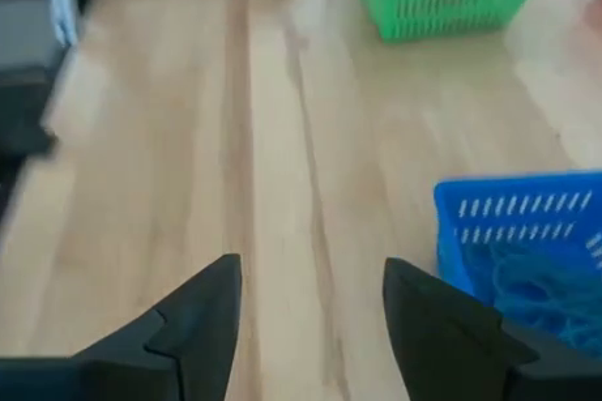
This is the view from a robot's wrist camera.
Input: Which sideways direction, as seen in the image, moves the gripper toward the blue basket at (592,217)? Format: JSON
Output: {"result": "right"}
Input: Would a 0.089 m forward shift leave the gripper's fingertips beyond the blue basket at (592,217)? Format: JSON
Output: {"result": false}
